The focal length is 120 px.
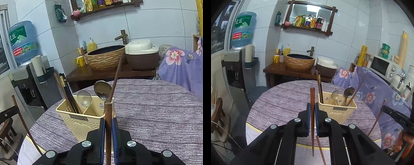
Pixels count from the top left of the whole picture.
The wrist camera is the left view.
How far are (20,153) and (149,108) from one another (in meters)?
0.563

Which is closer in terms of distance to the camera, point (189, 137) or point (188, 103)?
point (189, 137)

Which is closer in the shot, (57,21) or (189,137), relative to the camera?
(189,137)

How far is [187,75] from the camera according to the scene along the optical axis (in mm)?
595

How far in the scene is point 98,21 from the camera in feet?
3.721

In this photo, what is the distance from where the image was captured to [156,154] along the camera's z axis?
6.1 cm

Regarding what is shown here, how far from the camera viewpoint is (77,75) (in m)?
1.005

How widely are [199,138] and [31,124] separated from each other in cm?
146.7

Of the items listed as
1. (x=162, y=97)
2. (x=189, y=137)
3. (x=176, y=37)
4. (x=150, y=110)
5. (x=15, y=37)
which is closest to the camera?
(x=189, y=137)

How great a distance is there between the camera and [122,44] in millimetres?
1049

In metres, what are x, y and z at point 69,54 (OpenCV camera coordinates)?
(-0.330, -0.291, 1.153)

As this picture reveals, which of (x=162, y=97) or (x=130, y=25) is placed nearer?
(x=162, y=97)

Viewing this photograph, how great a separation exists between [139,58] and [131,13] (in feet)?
2.013

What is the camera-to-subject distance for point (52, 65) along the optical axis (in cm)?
108.0

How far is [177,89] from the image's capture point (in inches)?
17.54

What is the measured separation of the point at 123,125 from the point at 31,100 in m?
1.070

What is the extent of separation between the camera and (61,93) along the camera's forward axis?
121.8 cm

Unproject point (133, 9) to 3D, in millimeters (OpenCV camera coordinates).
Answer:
(306, -732, 960)

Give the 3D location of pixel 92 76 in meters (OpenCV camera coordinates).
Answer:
(-0.075, -0.044, 0.916)

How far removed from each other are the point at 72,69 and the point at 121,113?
88.2 cm

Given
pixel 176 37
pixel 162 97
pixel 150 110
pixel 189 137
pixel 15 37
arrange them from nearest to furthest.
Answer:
pixel 189 137 < pixel 150 110 < pixel 162 97 < pixel 15 37 < pixel 176 37

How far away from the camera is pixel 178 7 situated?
0.780m

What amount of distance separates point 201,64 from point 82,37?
120.4cm
